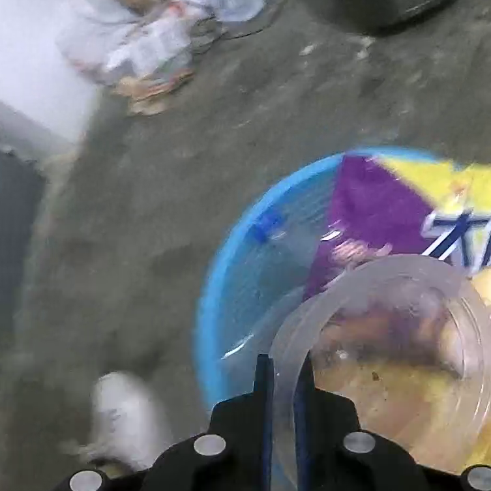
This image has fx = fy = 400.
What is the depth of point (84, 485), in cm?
6.3
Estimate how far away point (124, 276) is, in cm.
74.5
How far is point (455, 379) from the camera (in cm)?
14.8
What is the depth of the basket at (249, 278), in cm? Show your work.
True size ≈ 7.3 cm
Opposite edges: (217, 252), (293, 291)
Size in the image = √((293 - 217)² + (291 - 252)²) = 85 px
Distance from the camera = focal length · true size / size in the image = 400 · 7.3 / 85 = 34.4 cm
